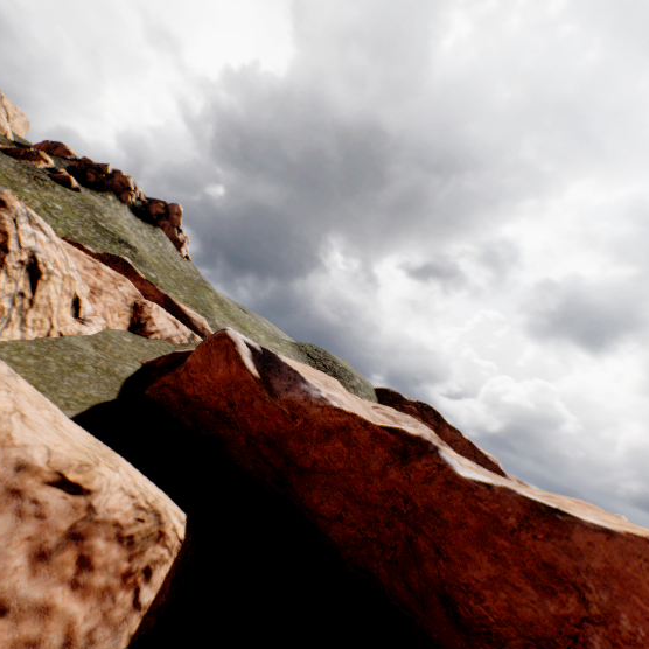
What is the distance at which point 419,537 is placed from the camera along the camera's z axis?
47.5ft

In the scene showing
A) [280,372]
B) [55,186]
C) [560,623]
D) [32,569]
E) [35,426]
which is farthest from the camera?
[55,186]

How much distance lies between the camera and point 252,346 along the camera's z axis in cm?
1946

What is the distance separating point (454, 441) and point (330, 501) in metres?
46.6

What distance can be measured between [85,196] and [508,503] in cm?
6503

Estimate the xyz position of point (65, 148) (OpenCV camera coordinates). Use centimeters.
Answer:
(-4748, -3212, 6535)

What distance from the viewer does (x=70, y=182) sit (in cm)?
5231

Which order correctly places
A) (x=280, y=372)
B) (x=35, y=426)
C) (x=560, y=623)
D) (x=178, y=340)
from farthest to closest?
(x=178, y=340)
(x=280, y=372)
(x=560, y=623)
(x=35, y=426)

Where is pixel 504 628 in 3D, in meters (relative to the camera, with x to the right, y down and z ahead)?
(5.77, 9.82, 12.58)

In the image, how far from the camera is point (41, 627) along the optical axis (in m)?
7.41

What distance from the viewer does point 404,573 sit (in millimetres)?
15002

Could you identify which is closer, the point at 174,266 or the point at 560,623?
the point at 560,623

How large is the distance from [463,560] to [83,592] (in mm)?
11533

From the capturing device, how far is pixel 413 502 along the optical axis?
14.6 meters

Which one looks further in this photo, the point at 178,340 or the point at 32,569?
the point at 178,340

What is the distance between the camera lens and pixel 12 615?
715 cm

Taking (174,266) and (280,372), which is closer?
(280,372)

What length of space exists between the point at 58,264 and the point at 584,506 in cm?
2881

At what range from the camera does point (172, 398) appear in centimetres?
1961

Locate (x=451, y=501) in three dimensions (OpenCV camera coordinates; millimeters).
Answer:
(4438, 6272, 13625)

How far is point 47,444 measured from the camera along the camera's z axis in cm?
903

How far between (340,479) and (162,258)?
53585mm

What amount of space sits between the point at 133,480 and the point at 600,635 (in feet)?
47.7
